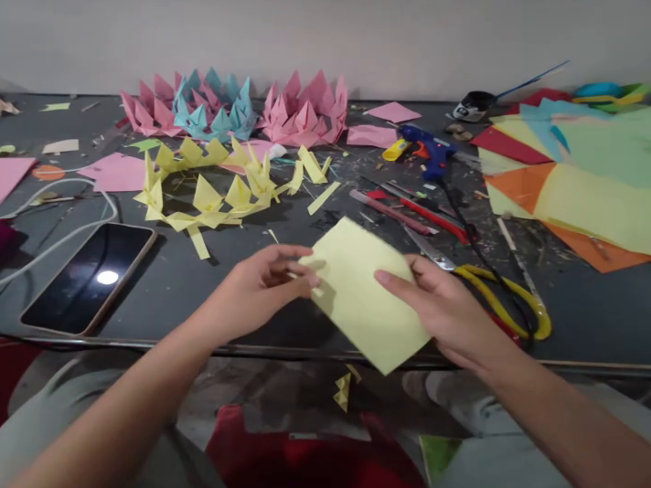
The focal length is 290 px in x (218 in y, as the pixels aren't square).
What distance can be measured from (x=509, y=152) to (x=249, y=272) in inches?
20.15

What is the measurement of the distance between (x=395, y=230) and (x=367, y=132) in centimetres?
26.0

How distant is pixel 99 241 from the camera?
312 mm

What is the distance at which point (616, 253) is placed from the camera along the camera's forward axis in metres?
0.411

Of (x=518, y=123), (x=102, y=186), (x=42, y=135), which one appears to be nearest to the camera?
(x=102, y=186)

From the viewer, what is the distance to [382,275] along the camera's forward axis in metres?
0.265

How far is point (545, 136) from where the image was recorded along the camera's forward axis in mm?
538

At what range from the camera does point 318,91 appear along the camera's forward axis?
1.587 ft

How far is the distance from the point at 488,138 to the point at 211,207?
1.648 ft

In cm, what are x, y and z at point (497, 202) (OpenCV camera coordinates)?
(23.5, -8.0, 43.7)

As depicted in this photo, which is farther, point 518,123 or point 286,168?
point 518,123

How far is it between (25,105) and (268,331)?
718 mm

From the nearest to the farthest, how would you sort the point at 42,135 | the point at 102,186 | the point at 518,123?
the point at 102,186
the point at 42,135
the point at 518,123

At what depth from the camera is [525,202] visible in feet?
1.450

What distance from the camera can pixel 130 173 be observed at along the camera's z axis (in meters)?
0.389

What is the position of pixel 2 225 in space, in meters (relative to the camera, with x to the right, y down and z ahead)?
(-0.384, -0.026, 0.291)

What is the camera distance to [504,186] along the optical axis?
0.458 metres

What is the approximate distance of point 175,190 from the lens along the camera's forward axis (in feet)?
1.247

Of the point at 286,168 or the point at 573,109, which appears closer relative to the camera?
the point at 286,168

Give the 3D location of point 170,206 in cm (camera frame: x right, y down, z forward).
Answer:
(-21.5, -6.7, 36.8)

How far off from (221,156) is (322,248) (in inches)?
9.59

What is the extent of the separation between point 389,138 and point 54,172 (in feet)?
1.798
